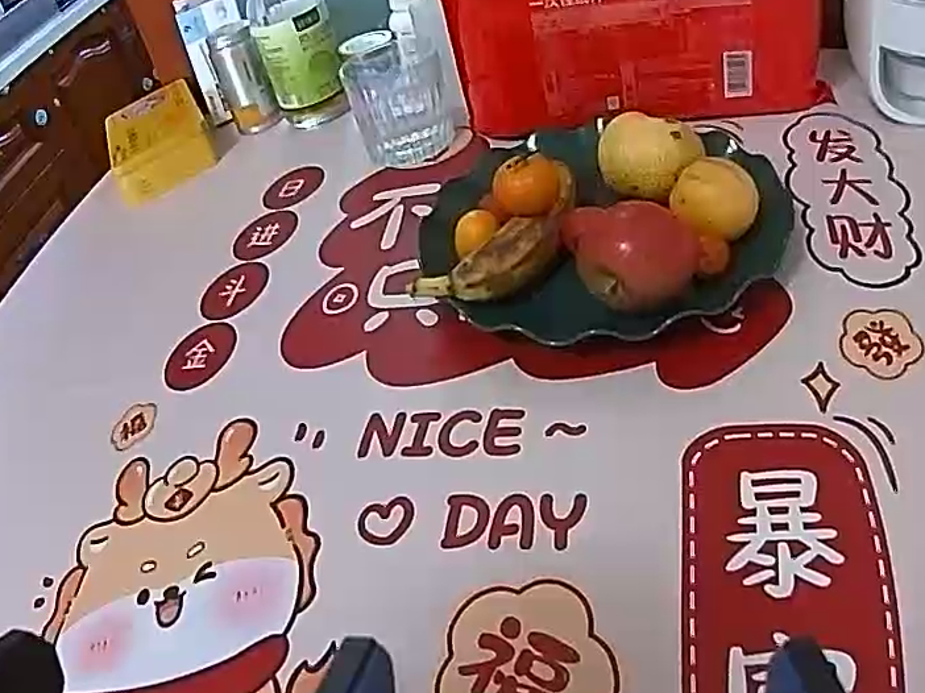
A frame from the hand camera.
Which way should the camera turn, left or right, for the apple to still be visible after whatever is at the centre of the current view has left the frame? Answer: right
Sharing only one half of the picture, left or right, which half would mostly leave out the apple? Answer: left
